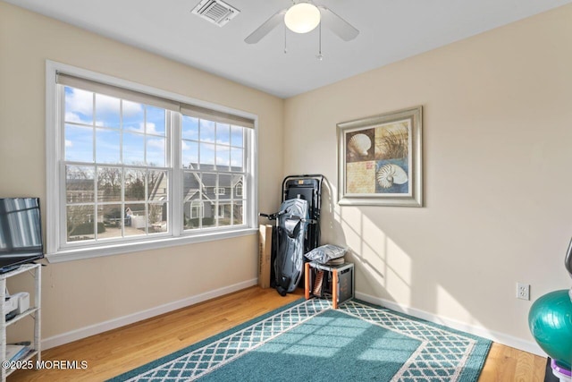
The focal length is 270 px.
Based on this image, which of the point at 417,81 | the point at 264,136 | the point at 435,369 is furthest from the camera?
the point at 264,136

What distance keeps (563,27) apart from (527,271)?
1.88m

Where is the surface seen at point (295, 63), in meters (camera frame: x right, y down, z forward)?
(0.10, -1.39, 3.00)

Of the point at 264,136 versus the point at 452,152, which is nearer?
the point at 452,152

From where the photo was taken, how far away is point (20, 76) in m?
2.13

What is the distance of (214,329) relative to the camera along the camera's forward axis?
2.58m

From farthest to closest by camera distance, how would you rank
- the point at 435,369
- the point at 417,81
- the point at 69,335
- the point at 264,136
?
the point at 264,136
the point at 417,81
the point at 69,335
the point at 435,369

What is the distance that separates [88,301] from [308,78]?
3.27 m

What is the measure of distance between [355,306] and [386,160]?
1.66 metres

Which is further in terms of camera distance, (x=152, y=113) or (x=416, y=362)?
(x=152, y=113)

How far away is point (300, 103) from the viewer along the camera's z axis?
3.95 metres

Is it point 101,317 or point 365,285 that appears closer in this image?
point 101,317

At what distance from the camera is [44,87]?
2.23 meters

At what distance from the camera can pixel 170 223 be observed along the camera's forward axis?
305 cm

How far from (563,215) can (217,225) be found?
10.9 ft

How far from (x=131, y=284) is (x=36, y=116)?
167cm

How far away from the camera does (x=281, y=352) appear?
2207 millimetres

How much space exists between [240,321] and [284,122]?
279cm

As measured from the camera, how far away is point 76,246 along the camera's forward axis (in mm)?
2443

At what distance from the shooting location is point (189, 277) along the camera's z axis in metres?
3.12

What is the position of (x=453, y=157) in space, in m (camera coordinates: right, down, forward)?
(1.57, -0.32, 2.58)

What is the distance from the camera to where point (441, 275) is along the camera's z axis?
2.64 meters

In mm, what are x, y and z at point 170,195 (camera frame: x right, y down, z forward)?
(-1280, 49, 3041)
